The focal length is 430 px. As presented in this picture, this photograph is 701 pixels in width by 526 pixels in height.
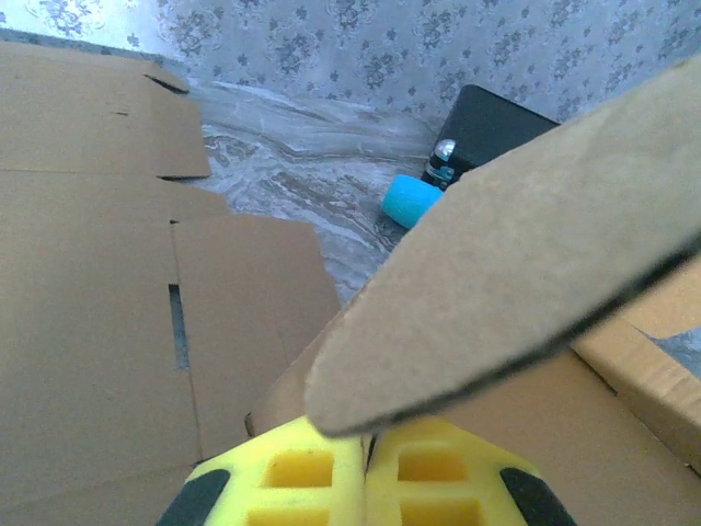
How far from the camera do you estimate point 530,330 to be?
0.044 meters

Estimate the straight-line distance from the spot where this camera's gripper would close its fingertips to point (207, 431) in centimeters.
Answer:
15.8

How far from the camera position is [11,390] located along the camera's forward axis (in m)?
0.204

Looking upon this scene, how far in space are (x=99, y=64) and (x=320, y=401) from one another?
1.535 ft

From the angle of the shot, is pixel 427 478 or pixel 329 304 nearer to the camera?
pixel 427 478

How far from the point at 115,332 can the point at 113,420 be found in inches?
1.91

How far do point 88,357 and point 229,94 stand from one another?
342mm

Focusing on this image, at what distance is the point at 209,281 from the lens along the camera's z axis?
0.915ft

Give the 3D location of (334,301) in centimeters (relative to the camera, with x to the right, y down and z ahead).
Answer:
(-1.5, 2.7, 31.0)

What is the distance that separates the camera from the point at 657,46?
65.8 centimetres

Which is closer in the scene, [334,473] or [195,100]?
[334,473]

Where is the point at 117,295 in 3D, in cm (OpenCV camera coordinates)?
(-13.9, 1.8, 24.9)

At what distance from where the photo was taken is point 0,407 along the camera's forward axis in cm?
19.8

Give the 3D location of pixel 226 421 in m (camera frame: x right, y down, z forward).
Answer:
(-0.069, 0.083, 0.227)

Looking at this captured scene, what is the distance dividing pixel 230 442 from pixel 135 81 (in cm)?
35.4

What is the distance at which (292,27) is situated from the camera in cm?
49.5

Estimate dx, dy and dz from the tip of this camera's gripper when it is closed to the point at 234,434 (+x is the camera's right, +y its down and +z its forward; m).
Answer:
(-0.065, 0.054, 0.131)

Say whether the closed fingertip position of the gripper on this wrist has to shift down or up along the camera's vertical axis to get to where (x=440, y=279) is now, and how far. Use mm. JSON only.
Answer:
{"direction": "up", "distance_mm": 33}

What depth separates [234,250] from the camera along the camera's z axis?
1.015 feet

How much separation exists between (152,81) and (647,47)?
707 millimetres

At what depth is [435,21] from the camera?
1.752 ft

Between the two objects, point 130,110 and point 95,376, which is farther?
point 130,110

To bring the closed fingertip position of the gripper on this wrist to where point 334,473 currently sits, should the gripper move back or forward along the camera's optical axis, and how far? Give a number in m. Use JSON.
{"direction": "back", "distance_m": 0.030}

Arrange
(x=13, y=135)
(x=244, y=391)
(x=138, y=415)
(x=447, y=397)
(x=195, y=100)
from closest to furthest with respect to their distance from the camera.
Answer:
(x=447, y=397) < (x=138, y=415) < (x=244, y=391) < (x=13, y=135) < (x=195, y=100)

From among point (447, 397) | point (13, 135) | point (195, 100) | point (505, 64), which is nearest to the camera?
point (447, 397)

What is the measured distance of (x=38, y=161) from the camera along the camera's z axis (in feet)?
0.967

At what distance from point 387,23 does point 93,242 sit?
0.428 m
